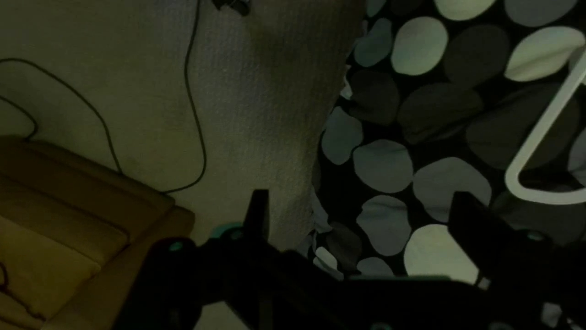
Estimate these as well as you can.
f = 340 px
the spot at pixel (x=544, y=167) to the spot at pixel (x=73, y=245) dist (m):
0.984
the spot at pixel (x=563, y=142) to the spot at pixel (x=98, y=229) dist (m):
1.007
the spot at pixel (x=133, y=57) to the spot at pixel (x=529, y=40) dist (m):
1.119
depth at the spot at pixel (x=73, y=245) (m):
0.858
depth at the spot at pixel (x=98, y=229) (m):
0.914
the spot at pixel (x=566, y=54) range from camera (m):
0.281
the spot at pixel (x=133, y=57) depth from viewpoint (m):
1.101
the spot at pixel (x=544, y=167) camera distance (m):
0.301
